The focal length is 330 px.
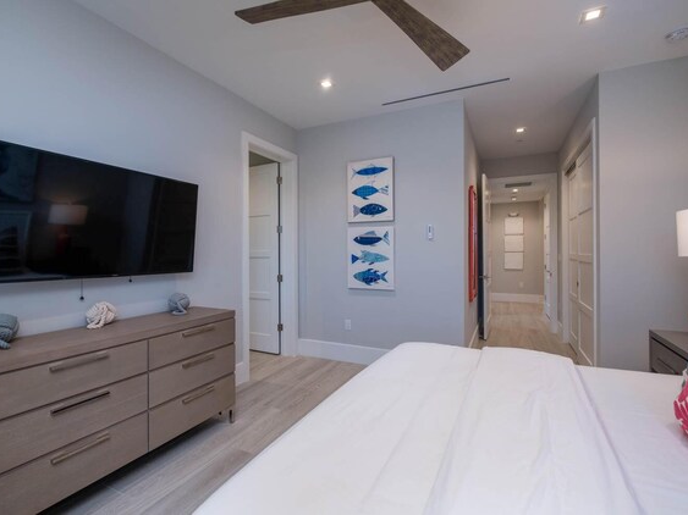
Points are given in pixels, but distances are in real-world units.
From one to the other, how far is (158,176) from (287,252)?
1.79m

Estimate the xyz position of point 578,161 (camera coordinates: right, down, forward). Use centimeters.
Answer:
(250, -102, 357)

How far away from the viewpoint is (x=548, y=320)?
580cm

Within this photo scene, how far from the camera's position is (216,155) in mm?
2841

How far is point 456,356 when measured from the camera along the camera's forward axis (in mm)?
1692

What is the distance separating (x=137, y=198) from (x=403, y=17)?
1.83 meters

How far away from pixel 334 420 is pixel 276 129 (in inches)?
128

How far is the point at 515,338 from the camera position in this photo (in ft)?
15.6

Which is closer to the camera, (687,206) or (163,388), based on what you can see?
(163,388)

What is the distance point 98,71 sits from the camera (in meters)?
2.02

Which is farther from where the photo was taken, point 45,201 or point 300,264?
point 300,264

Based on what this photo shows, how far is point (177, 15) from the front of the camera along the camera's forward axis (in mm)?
2027

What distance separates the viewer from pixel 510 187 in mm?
5947

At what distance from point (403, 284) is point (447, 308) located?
491 millimetres

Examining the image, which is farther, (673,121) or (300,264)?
(300,264)

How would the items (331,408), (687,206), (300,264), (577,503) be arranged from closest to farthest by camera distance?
(577,503), (331,408), (687,206), (300,264)

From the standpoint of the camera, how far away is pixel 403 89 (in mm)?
3003

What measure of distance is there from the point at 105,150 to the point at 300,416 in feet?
7.27

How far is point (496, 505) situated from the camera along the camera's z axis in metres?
0.68

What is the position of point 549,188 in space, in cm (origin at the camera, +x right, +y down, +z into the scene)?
(313, -106, 512)

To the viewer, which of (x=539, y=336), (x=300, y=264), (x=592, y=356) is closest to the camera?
(x=592, y=356)

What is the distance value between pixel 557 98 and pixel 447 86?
112cm

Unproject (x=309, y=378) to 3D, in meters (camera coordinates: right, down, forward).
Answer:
(-0.33, 1.18, 3.22)
